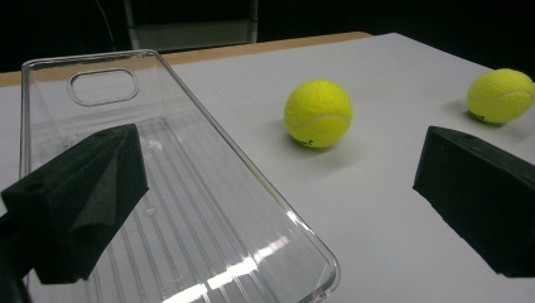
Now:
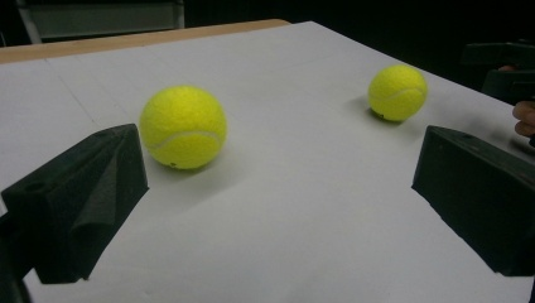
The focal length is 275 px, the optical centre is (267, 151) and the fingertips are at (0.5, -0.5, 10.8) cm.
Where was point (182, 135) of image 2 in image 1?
[326, 116]
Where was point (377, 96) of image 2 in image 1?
[479, 98]
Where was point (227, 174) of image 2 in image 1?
[348, 155]
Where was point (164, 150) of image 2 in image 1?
[308, 129]
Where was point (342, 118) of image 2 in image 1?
[440, 118]
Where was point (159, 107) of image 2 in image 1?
[307, 95]
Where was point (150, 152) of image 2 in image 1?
[291, 130]
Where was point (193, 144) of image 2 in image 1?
[332, 125]
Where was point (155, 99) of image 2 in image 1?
[302, 88]
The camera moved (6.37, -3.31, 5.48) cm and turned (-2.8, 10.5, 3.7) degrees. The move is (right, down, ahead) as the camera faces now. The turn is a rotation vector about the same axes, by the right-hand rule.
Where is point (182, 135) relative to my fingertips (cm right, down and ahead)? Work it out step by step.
Same point in image 1: (326, 116)
Lens distortion: small
Corrected for the turn = (326, 116) rotated by (2.8, -10.5, -3.7) degrees = (272, 101)
Parallax in x = 272 - 182 = 90 px
Pixels from centre = 272 - 267 = 5 px
Depth = (focal length * move right - pixels from centre * move ahead) / parallax = (275 * 6.37 - 5 * 5.48) / 90 = (1751.75 - 27.4) / 90 = 1724.35 / 90 = 19.2 cm
Right of the camera = (x - centre x) * depth / focal length = (182 - 267) * 19.2 / 275 = -5.9 cm
Down from the camera = (y - centre y) * depth / focal length = (135 - 151) * 19.2 / 275 = -1.1 cm
Offset = (right, down, depth) - fingertips = (-5.9, -1.1, 19.2) - (0.5, -0.5, 10.8) = (-6.4, -0.6, 8.4) cm
Would closing now pinch that exact spot? no
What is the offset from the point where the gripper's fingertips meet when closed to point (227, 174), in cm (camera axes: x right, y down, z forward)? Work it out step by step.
Same point in image 1: (348, 155)
Lens distortion: small
Corrected for the turn = (348, 155) rotated by (2.8, -10.5, -3.7) degrees = (295, 138)
Parallax in x = 295 - 227 = 68 px
Pixels from centre = 295 - 267 = 28 px
Depth = (focal length * move right - pixels from centre * move ahead) / parallax = (275 * 6.37 - 28 * 5.48) / 68 = (1751.75 - 153.44) / 68 = 1598.31 / 68 = 23.5 cm
Right of the camera = (x - centre x) * depth / focal length = (227 - 267) * 23.5 / 275 = -3.4 cm
Down from the camera = (y - centre y) * depth / focal length = (174 - 151) * 23.5 / 275 = 2.0 cm
Offset = (right, down, depth) - fingertips = (-3.4, 2.0, 23.5) - (0.5, -0.5, 10.8) = (-3.9, 2.5, 12.7) cm
Would closing now pinch that exact spot? no
